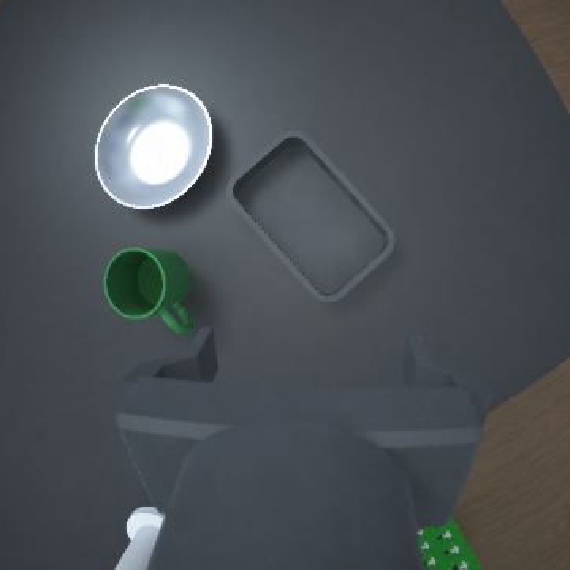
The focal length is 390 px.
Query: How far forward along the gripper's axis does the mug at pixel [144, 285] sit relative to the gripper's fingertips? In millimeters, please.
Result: ~240 mm
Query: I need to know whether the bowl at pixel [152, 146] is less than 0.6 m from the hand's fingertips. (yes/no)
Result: yes
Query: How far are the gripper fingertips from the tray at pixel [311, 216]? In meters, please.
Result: ~0.280 m
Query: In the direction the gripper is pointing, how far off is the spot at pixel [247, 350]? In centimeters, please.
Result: ~22.5 cm
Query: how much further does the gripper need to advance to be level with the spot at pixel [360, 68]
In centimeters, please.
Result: ~35.1 cm
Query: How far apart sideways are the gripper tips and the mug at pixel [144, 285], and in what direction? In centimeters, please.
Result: left by 21.5 cm
